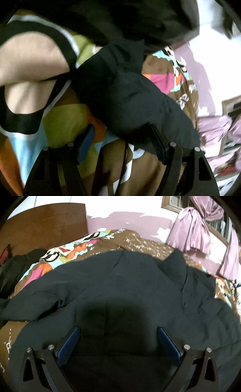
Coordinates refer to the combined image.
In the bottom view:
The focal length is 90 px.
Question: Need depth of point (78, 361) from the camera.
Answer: The camera is 8.2 centimeters from point (78, 361).

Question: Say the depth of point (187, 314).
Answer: About 14.6 centimeters from the camera.

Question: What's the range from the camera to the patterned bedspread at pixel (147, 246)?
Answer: Roughly 53.0 centimeters from the viewpoint.

